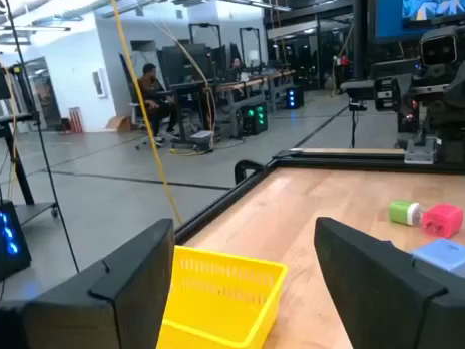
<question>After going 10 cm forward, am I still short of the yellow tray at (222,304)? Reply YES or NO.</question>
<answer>YES</answer>
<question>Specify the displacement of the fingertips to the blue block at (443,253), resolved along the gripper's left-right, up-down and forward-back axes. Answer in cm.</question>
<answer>right by 24.5 cm, down by 15.1 cm, forward by 20.9 cm</answer>
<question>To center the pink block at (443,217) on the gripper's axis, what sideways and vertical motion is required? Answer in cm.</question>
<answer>right by 29.1 cm, down by 14.4 cm</answer>
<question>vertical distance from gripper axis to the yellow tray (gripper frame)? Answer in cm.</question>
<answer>down by 21.2 cm</answer>
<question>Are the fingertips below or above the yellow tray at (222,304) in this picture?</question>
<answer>above</answer>
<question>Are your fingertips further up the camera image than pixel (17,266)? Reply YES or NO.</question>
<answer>YES</answer>
